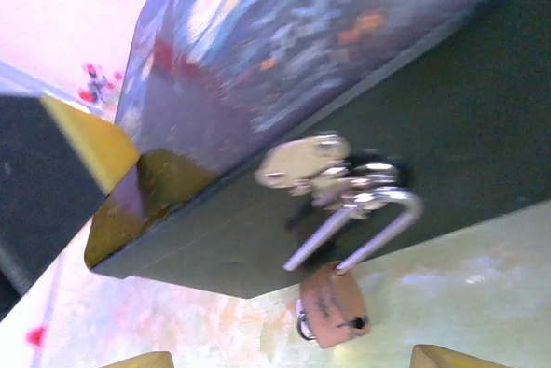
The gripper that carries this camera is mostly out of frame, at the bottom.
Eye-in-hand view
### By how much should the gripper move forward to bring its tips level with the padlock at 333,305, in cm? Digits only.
4

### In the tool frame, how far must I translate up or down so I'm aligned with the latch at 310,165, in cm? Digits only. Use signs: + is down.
-5

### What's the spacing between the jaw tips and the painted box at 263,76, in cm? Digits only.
8

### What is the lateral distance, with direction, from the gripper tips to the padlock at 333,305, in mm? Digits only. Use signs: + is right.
17

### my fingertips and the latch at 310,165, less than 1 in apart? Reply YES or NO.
NO

